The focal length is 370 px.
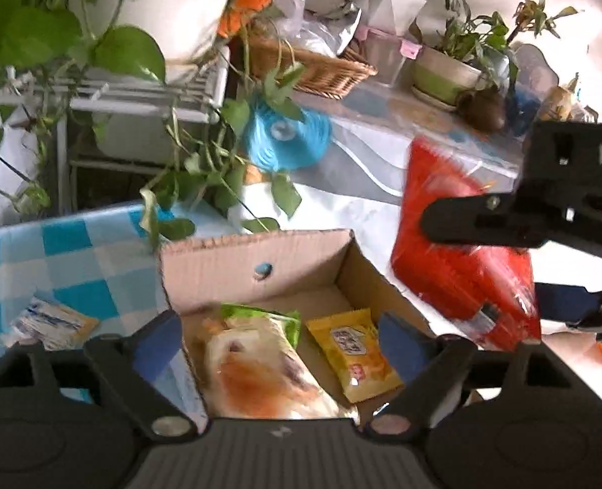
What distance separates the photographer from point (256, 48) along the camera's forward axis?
416mm

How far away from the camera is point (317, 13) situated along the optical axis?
62.4 centimetres

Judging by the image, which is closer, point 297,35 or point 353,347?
point 353,347

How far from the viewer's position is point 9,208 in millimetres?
422

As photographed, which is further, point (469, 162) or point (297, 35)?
point (469, 162)

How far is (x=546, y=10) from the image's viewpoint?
61.2 cm

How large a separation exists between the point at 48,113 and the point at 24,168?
0.951 feet

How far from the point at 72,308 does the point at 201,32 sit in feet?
0.975

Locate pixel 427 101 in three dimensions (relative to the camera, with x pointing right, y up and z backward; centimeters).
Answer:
(25.4, 27.9, -67.0)

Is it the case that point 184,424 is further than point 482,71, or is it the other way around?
point 482,71

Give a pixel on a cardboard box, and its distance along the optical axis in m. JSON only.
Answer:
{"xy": [255, 265], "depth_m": 0.318}

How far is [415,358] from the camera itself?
4.04 inches

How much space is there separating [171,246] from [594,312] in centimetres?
26.9

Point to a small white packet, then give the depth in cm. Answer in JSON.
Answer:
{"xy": [48, 322], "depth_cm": 25.0}

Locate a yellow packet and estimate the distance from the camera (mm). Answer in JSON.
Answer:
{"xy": [352, 354], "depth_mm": 305}

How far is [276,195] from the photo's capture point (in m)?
0.476

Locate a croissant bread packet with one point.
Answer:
(264,375)

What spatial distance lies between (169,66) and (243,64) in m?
0.130

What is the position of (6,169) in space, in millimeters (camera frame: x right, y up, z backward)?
(-416, 103, -400)

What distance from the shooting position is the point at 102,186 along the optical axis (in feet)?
2.040

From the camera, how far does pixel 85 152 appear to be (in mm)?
552

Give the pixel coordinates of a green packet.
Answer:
(292, 327)
